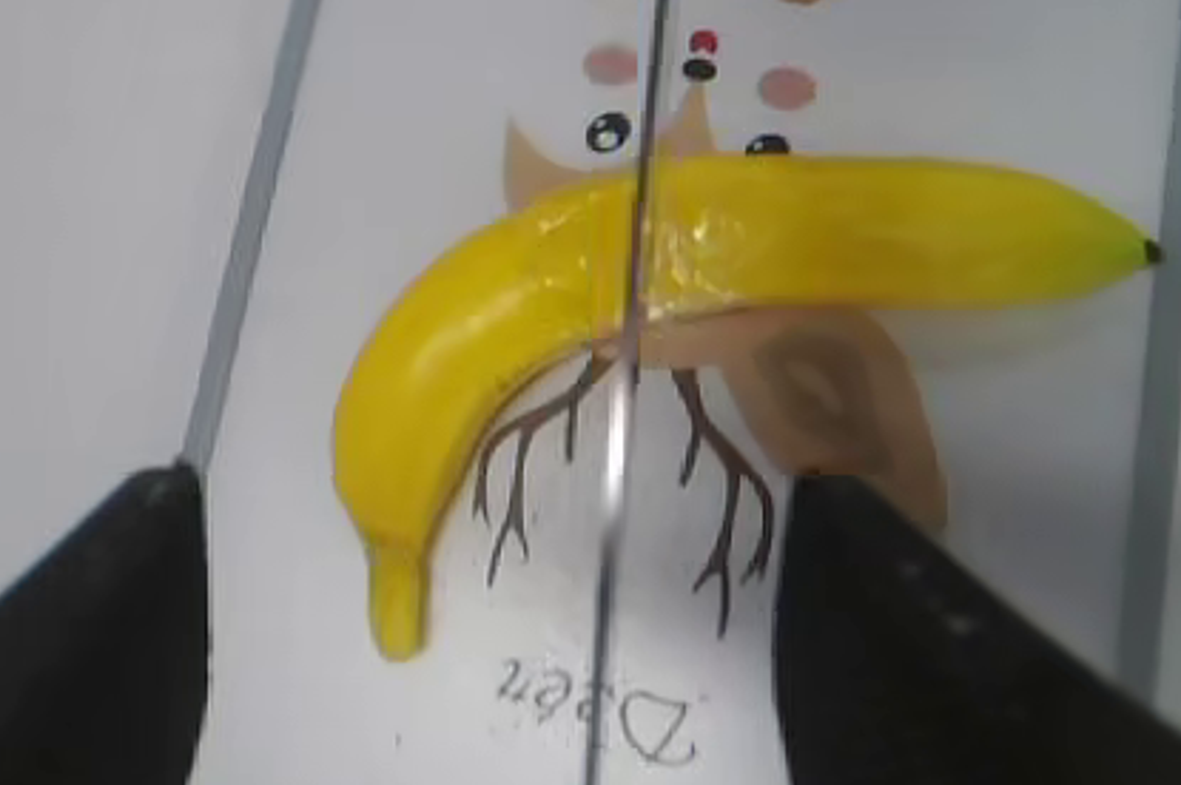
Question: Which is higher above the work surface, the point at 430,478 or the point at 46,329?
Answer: the point at 430,478

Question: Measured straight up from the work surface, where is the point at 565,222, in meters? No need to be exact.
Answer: 0.04 metres

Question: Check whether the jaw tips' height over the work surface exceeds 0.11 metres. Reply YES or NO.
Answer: YES

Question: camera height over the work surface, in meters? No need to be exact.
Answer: 0.33 metres

